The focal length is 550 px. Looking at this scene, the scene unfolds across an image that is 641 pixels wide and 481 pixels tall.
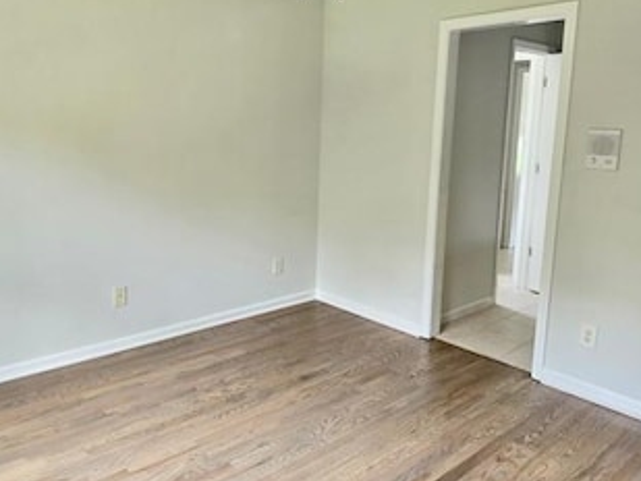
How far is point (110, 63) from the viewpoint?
304cm

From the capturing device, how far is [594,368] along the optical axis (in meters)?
3.23

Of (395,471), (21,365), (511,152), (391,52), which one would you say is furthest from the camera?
(511,152)

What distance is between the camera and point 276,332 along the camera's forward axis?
12.8ft

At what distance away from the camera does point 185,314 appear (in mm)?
3765

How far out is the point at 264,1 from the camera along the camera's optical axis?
3.75 meters

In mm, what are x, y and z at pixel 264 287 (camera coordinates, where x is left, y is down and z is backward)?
(447, 344, -4245)

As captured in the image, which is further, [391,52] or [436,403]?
[391,52]

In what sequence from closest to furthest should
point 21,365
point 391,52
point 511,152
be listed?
point 21,365
point 391,52
point 511,152

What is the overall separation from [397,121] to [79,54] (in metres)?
2.12

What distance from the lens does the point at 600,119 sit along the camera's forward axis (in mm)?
2971

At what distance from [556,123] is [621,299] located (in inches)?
38.5

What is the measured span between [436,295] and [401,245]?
1.35ft

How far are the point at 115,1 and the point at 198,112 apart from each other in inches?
33.9

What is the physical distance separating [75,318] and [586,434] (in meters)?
2.77

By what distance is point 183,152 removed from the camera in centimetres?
352

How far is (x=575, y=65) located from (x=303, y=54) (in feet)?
6.21

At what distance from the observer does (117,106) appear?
3.12 metres

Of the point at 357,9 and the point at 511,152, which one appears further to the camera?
the point at 511,152

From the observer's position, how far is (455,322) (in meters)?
4.29

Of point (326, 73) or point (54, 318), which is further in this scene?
point (326, 73)

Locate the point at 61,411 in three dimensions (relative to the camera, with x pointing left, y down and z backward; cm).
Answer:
(131, 85, -273)

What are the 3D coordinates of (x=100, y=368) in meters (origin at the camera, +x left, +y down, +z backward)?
(1.31, 0.74, -3.21)
